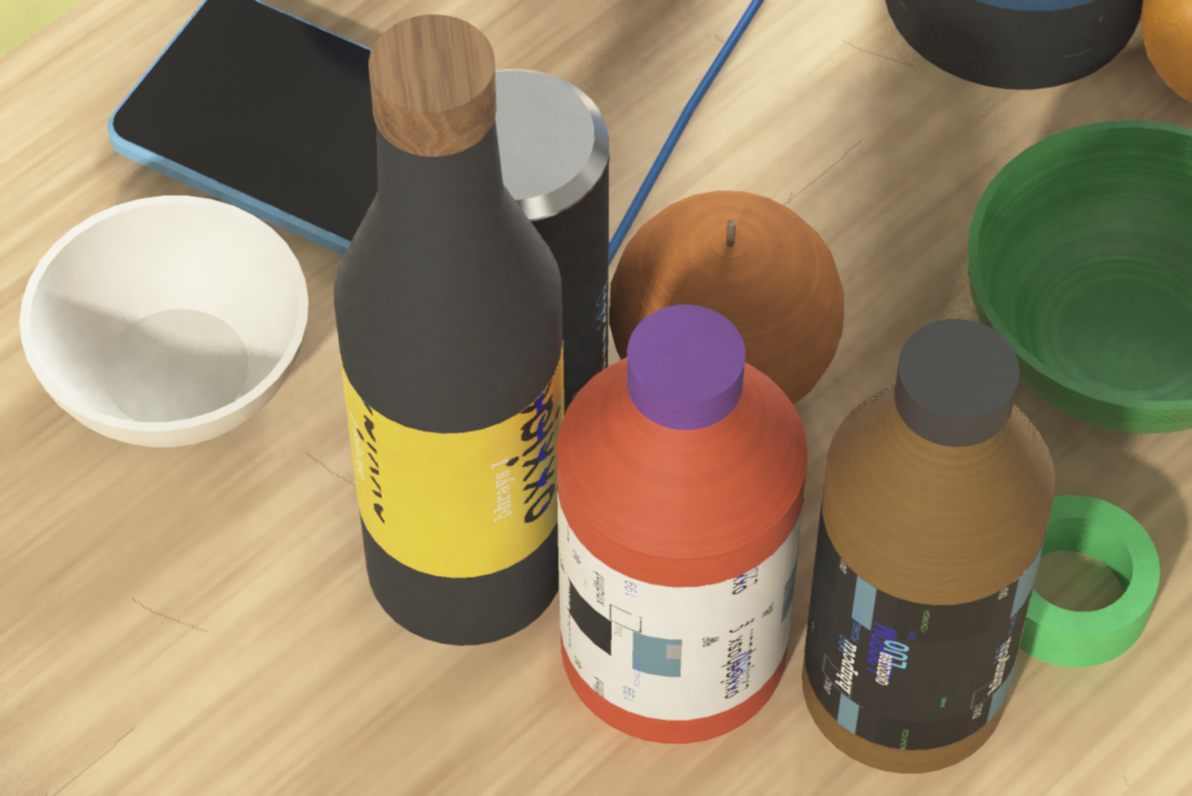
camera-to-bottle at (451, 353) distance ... 79.0 cm
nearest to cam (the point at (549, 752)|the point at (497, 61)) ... The point at (549, 752)
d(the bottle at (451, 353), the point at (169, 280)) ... 20.7 cm
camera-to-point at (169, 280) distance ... 97.2 cm
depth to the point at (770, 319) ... 90.5 cm
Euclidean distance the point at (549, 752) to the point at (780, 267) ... 15.7 cm
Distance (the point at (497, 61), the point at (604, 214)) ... 18.5 cm
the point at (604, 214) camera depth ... 86.4 cm
